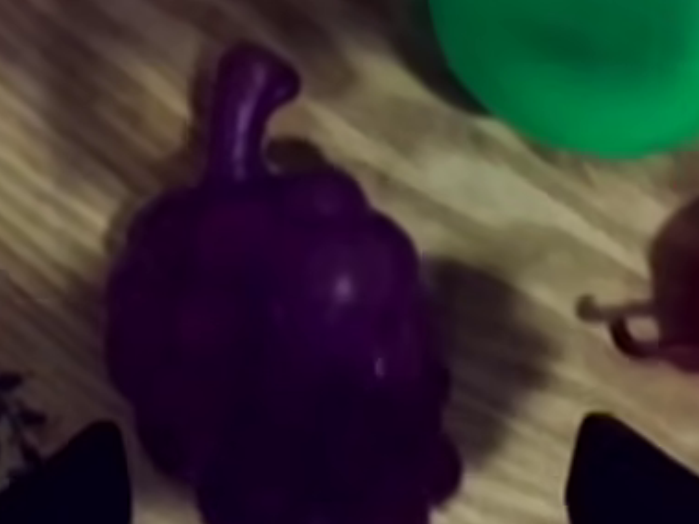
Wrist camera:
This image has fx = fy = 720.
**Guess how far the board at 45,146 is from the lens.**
156 mm.

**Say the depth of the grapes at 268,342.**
124 mm.

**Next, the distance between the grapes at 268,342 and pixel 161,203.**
35 mm.

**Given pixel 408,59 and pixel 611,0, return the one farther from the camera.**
Pixel 408,59.

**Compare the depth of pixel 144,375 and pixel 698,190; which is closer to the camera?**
Pixel 144,375.

